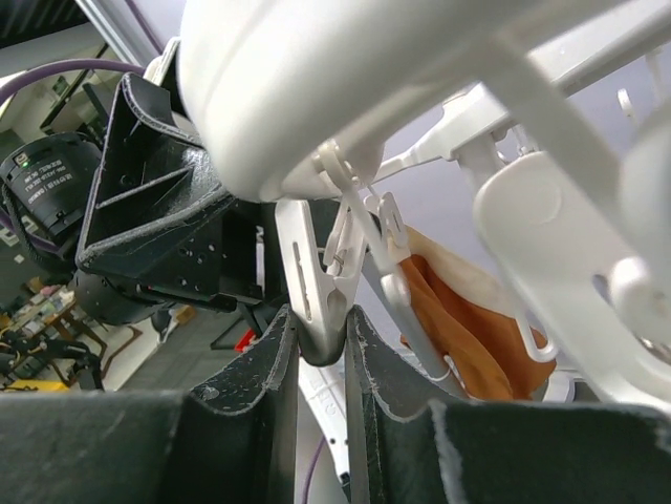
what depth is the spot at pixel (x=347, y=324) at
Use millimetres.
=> Around 125 mm
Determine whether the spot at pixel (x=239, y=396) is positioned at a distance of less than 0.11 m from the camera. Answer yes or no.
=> Yes
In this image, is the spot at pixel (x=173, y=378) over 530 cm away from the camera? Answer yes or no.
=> No
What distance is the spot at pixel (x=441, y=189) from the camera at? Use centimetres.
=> Around 58.2 cm
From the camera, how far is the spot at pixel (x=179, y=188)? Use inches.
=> Around 5.5 in
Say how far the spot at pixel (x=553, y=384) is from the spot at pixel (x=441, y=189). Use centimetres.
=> Around 33.1 cm
